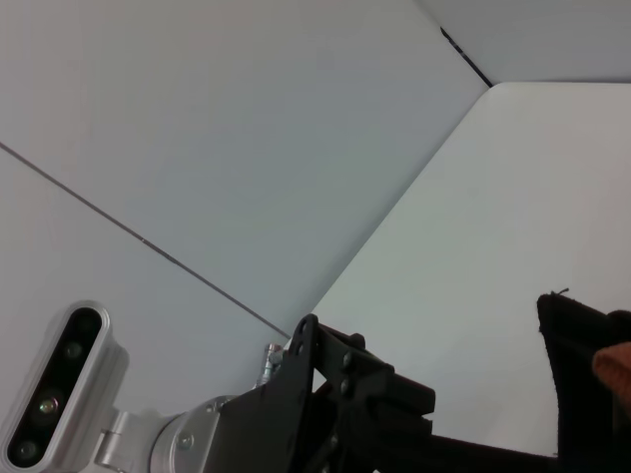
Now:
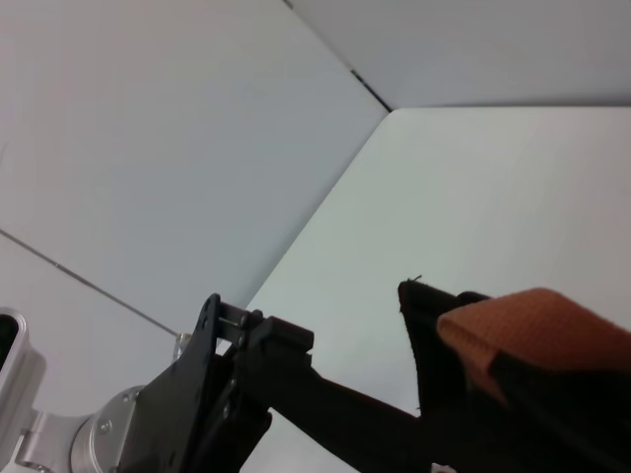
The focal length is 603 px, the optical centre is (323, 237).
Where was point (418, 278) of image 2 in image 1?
[524, 273]
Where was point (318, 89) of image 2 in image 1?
[414, 62]
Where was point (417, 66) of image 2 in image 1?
[528, 35]
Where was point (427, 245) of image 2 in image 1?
[535, 237]
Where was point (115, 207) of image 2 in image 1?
[201, 185]
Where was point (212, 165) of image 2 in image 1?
[298, 143]
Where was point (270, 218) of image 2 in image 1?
[356, 199]
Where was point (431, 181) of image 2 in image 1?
[540, 164]
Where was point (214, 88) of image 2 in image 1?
[303, 61]
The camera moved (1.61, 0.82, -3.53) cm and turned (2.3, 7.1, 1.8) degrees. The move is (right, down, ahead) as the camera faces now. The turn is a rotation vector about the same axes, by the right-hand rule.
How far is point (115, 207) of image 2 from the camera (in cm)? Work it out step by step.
Match in image 1: (201, 185)
Lens distortion: small
With the camera's turn undone = (201, 185) rotated by (-2.3, -7.1, -1.8) degrees = (120, 213)
Shift in y = 213 - 207 = 6 px, too small to triangulate
Depth by eye ≈ 66.4 cm
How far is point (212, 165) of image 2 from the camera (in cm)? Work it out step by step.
Match in image 1: (298, 143)
Lens distortion: small
With the camera's turn undone = (298, 143) rotated by (-2.3, -7.1, -1.8) degrees = (220, 169)
Shift in x = 220 - 212 = 8 px, too small to triangulate
Depth by eye ≈ 70.6 cm
